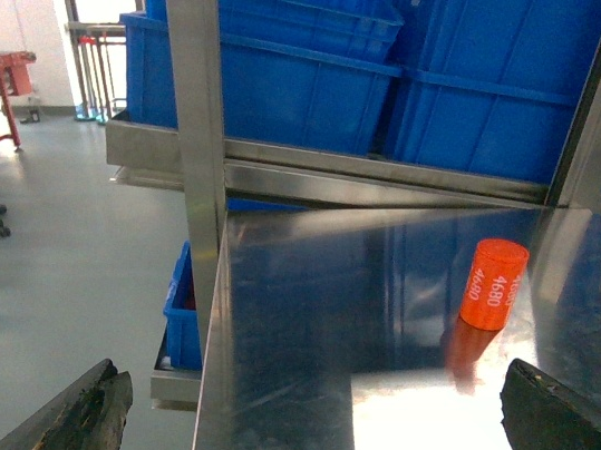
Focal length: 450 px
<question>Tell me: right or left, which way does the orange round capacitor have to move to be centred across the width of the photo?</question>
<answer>Left</answer>
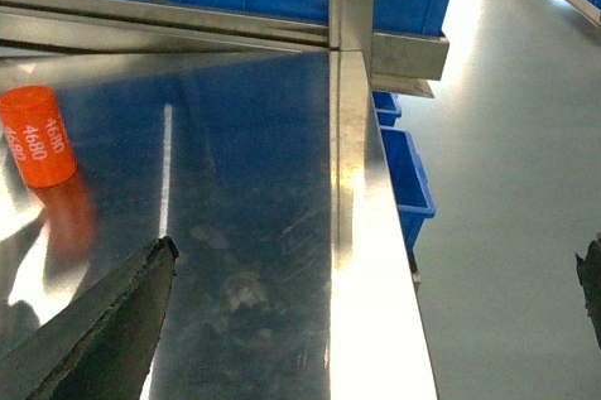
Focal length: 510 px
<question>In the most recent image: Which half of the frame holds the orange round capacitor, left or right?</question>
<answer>Left</answer>
